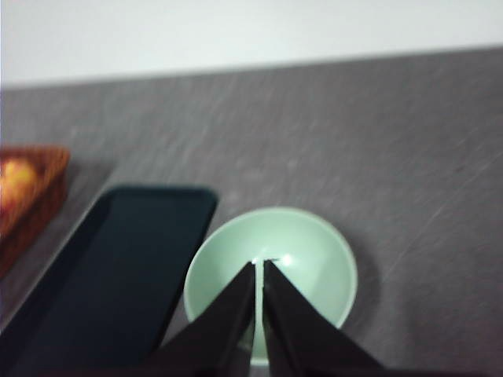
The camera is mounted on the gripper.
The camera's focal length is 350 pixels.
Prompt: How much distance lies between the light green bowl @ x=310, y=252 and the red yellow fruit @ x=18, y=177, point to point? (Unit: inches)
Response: Around 14.7 inches.

